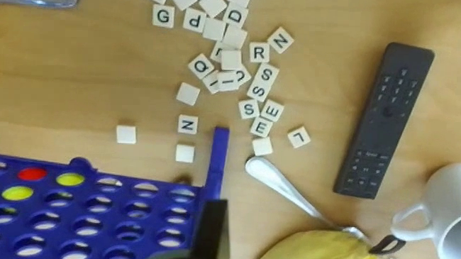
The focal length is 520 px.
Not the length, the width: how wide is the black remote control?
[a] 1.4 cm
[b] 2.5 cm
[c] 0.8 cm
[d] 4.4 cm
[d] 4.4 cm
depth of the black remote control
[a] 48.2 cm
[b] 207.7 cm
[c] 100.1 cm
[a] 48.2 cm
